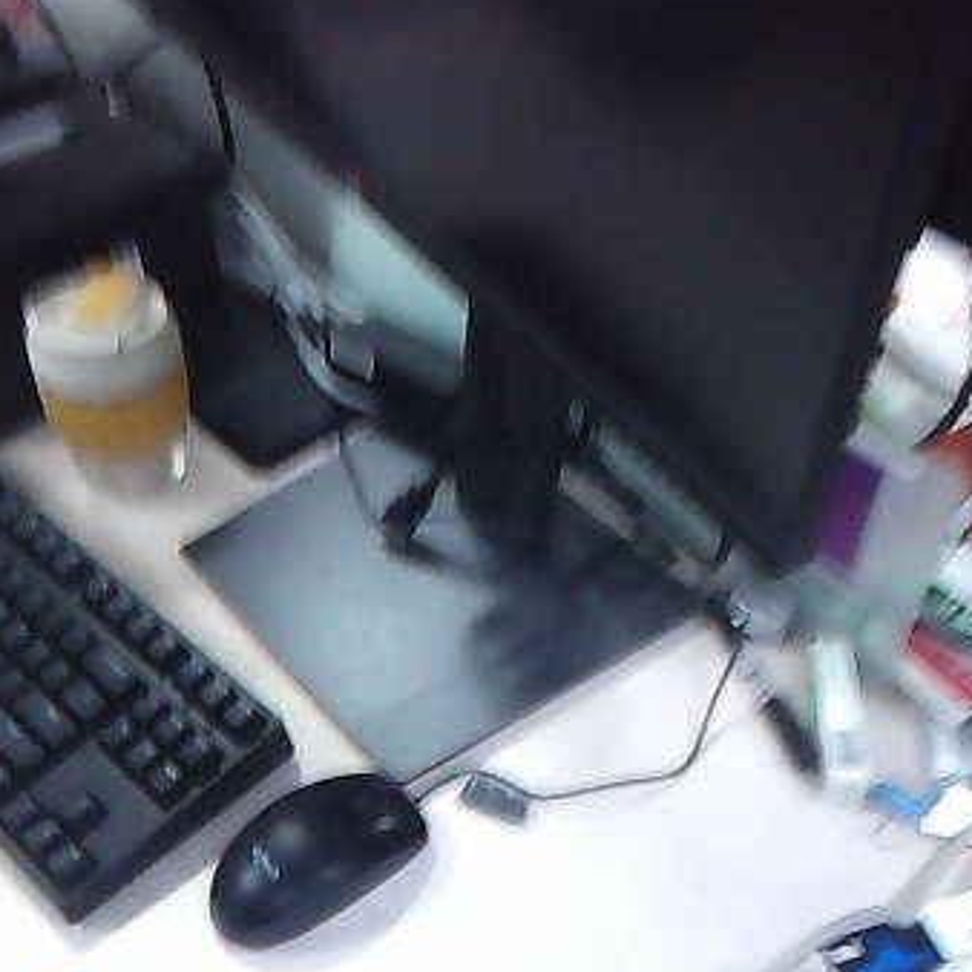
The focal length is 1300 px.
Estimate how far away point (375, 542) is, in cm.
78.8
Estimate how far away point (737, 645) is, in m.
0.745
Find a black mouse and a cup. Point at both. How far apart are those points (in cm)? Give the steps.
Black mouse: at (326, 841), depth ≈ 62.1 cm
Cup: at (104, 340), depth ≈ 72.9 cm
Offset across the image ≈ 29.1 cm
Depth offset = 72.9 - 62.1 = 10.8 cm
Straight-line distance = √(offset across the image² + depth offset²) = √(29.1² + 10.8²) = 31.0 cm
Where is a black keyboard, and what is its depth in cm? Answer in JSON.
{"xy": [79, 726], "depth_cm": 66.0}
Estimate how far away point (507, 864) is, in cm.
65.1
